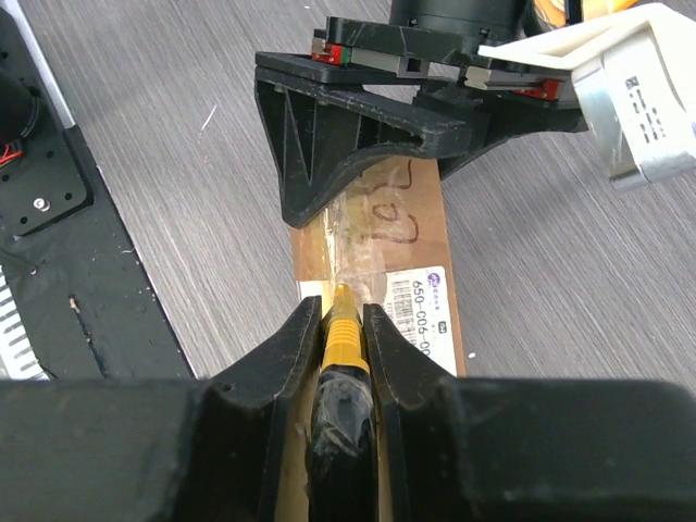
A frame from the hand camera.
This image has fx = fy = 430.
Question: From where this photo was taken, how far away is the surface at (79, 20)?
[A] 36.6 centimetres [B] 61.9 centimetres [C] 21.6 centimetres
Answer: [A] 36.6 centimetres

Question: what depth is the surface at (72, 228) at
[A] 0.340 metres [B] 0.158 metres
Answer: [A] 0.340 metres

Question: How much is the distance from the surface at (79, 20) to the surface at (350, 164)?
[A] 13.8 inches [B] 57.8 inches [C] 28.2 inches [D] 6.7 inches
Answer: [A] 13.8 inches

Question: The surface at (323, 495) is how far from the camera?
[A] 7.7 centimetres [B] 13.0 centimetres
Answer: [A] 7.7 centimetres

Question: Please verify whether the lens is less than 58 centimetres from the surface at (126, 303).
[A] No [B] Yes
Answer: [B] Yes

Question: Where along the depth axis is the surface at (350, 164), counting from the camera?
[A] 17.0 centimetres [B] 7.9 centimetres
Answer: [A] 17.0 centimetres

